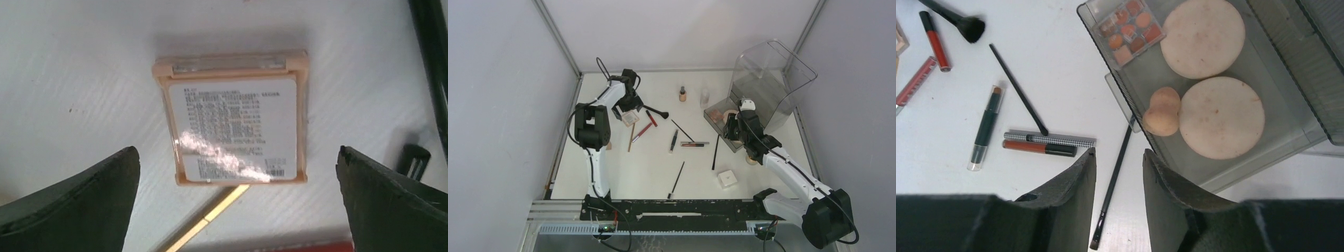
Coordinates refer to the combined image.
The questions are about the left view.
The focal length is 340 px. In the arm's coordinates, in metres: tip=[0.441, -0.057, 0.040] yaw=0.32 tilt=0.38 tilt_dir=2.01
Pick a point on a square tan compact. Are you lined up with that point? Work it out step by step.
Square tan compact: at (232, 117)
Spot straight below the gripper: (238, 136)
Offset right in the image ≈ -0.003 m
Offset up in the image ≈ 0.010 m
Image right, in the arm's axes = (cos(yaw), sin(yaw)) = (cos(0.32), sin(0.32)) = (0.949, 0.315)
Image up, in the arm's axes = (-sin(yaw), cos(yaw)) = (-0.315, 0.949)
Move = offset right × image right + offset up × image up = -0.003 × (0.949, 0.315) + 0.010 × (-0.315, 0.949) = (-0.006, 0.009) m
Goal = tip + move = (0.441, -0.057) + (-0.006, 0.009) = (0.435, -0.048) m
Distance to move = √((-0.006)² + 0.009²) = 0.011 m
Lined up (within 0.02 m)? 0.011 < 0.02, so yes
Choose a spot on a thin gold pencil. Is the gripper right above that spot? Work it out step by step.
Thin gold pencil: at (182, 242)
Spot straight below the gripper: (238, 136)
Offset right in the image ≈ -0.039 m
Offset up in the image ≈ -0.089 m
Image right, in the arm's axes = (cos(yaw), sin(yaw)) = (cos(0.32), sin(0.32)) = (0.949, 0.315)
Image up, in the arm's axes = (-sin(yaw), cos(yaw)) = (-0.315, 0.949)
Move = offset right × image right + offset up × image up = -0.039 × (0.949, 0.315) + (-0.089) × (-0.315, 0.949) = (-0.009, -0.097) m
Goal = tip + move = (0.441, -0.057) + (-0.009, -0.097) = (0.432, -0.154) m
Distance to move = √((-0.009)² + (-0.097)²) = 0.097 m
Lined up (within 0.02 m)? 0.097 ≥ 0.02, so no
